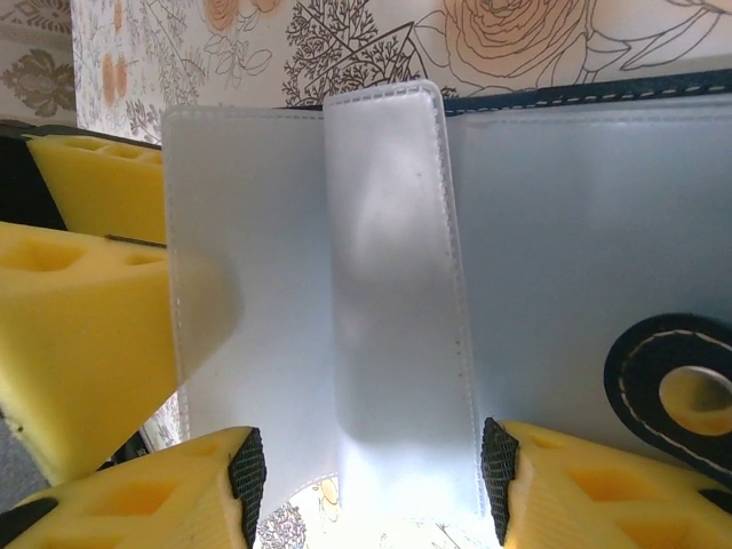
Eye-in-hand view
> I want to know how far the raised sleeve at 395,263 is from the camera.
Its depth is about 10.5 cm.
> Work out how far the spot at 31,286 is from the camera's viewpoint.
It's about 6.1 cm away.
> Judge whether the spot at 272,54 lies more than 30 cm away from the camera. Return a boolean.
False
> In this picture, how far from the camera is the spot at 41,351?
The spot at 41,351 sits about 6.1 cm away.
